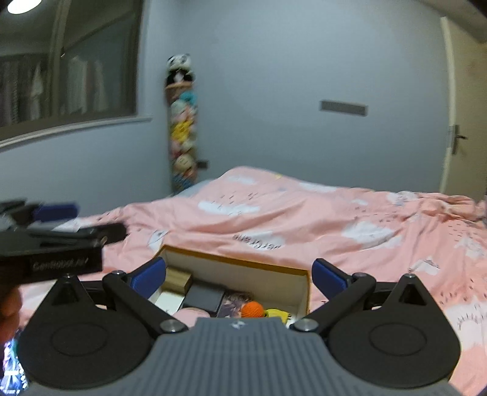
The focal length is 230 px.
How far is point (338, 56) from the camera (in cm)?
156.3
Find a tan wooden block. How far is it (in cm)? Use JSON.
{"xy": [176, 279], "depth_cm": 44.9}
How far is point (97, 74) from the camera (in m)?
1.316
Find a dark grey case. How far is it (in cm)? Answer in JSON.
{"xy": [204, 297], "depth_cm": 43.8}
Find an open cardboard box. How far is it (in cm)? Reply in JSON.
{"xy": [243, 268], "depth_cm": 43.8}
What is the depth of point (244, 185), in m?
1.129
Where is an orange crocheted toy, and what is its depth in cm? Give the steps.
Position in the image: (253, 309)
Edges: (240, 309), (264, 309)
Span in pixels = 264 - 240 = 24 px
True span ≈ 4.3 cm
Distance from the camera = focal length · true span / span in pixels = 230 · 4.3 / 24 = 41.2 cm
